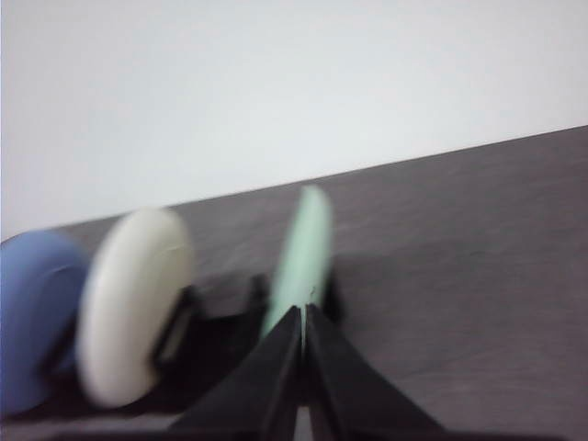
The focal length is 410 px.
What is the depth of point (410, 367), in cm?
38.7
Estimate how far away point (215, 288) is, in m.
0.583
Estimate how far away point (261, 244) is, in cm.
64.5
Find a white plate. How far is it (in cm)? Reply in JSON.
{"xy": [133, 304], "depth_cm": 36.6}
